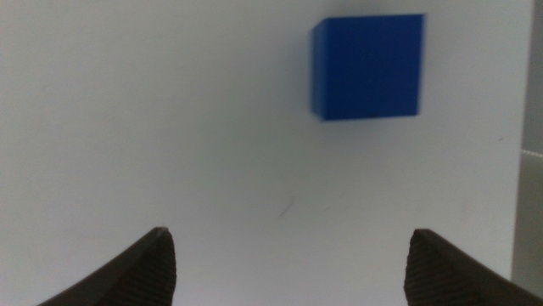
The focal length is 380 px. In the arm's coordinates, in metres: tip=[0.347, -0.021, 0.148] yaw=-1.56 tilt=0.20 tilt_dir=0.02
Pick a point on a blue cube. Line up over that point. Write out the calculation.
Blue cube: at (369, 67)
Going straight down, the gripper lands at: (282, 166)
Gap right in the image ~ 0.043 m
Gap up in the image ~ 0.063 m
Image right, in the arm's axes = (cos(yaw), sin(yaw)) = (cos(-1.56), sin(-1.56)) = (0.011, -1.000)
Image up, in the arm's axes = (-sin(yaw), cos(yaw)) = (1.000, 0.011)
Move = gap right * image right + gap up * image up = 0.043 * (0.011, -1.000) + 0.063 * (1.000, 0.011) = (0.063, -0.042) m
Goal = tip + move = (0.347, -0.021) + (0.063, -0.042) = (0.410, -0.063) m
Length of the move = sqrt(0.063**2 + (-0.042)**2) = 0.076 m
Lined up before the move (within 0.02 m)? 0.076 >= 0.02, so no
